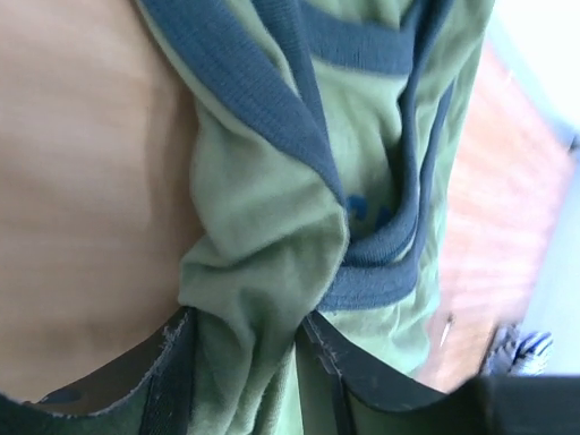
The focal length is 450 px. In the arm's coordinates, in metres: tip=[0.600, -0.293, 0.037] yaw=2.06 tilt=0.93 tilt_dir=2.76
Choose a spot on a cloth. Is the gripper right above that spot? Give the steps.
Cloth: at (329, 84)
Going straight down, the gripper lands at: (248, 308)
Gap right in the image ≈ 0.051 m
Gap up in the image ≈ 0.072 m
Image right, in the arm's axes = (cos(yaw), sin(yaw)) = (cos(2.06), sin(2.06)) = (-0.470, 0.883)
Image up, in the arm's axes = (-sin(yaw), cos(yaw)) = (-0.883, -0.470)
Move = gap right × image right + gap up × image up = 0.051 × (-0.470, 0.883) + 0.072 × (-0.883, -0.470) = (-0.088, 0.011) m
Goal = tip + move = (0.600, -0.293) + (-0.088, 0.011) = (0.512, -0.282) m
Length of the move = √((-0.088)² + 0.011²) = 0.089 m
Lined up (within 0.02 m)? 0.089 ≥ 0.02, so no
